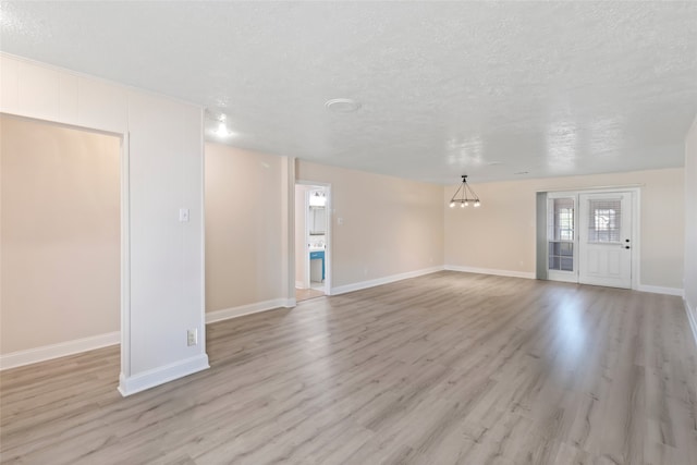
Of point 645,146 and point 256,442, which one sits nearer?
point 256,442

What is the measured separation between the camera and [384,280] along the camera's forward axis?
24.8 feet

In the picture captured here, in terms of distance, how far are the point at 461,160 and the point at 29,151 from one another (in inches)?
227

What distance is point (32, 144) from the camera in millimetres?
3344

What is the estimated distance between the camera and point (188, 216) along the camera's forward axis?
3.05 meters

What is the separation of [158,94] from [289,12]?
5.64ft

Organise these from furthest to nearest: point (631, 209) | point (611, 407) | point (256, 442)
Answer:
point (631, 209)
point (611, 407)
point (256, 442)

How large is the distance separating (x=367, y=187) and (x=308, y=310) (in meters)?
3.08

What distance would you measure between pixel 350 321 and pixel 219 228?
2.33 meters

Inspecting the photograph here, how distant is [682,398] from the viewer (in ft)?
8.64

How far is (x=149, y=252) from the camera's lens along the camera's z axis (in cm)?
281

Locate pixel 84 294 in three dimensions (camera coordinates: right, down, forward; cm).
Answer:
(-302, 71, 370)

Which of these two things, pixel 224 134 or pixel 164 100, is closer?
pixel 164 100

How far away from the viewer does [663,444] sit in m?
2.07

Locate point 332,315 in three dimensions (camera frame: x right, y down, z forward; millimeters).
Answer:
(-245, 1282, 4996)

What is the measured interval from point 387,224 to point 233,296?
13.1ft

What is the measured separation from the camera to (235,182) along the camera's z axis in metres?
4.83

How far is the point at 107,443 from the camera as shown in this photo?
2.10 metres

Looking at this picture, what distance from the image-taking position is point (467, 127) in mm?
3777

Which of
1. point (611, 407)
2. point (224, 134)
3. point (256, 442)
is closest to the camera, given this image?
point (256, 442)

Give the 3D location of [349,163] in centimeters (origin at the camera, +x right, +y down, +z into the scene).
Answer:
(1, -129, 607)

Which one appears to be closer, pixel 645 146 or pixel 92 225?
pixel 92 225

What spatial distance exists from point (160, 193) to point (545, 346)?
4.35m
